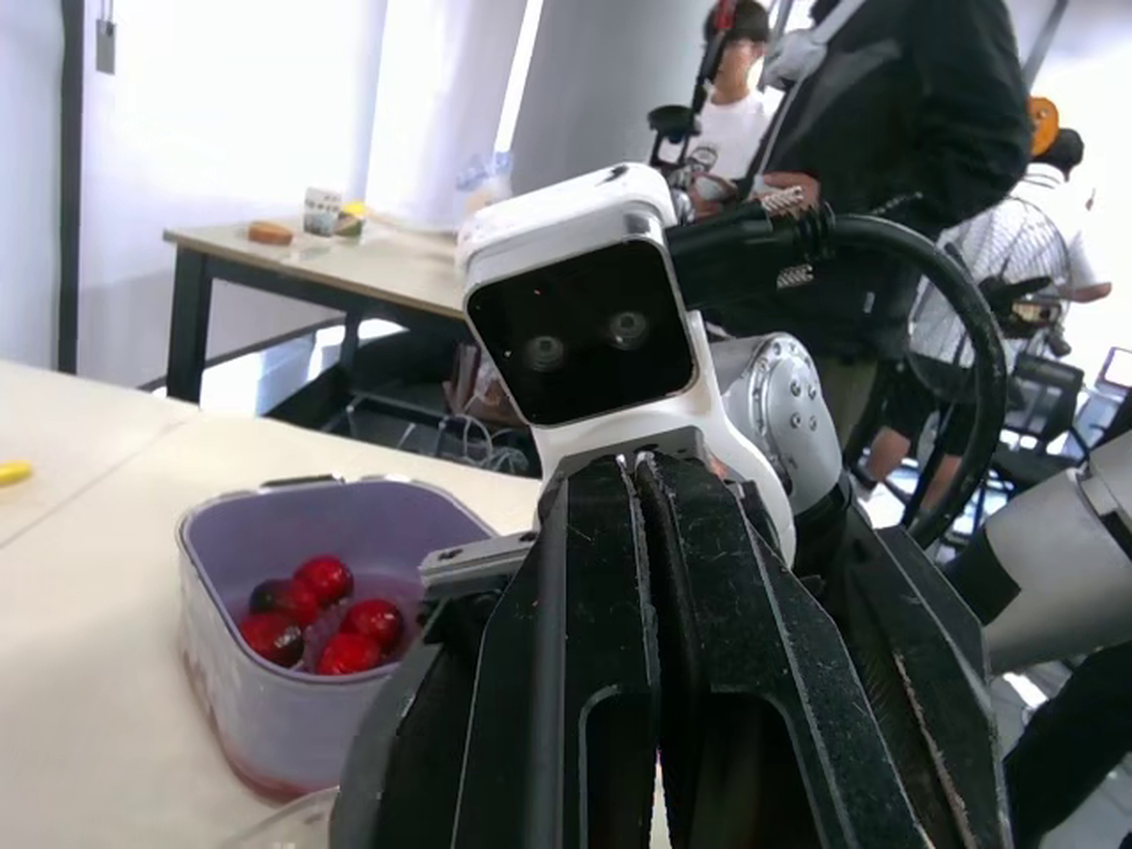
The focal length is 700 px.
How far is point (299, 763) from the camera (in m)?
0.286
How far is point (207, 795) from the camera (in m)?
0.279
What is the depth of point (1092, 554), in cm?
25.9
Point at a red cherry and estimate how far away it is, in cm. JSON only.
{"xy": [351, 653], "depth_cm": 34.0}
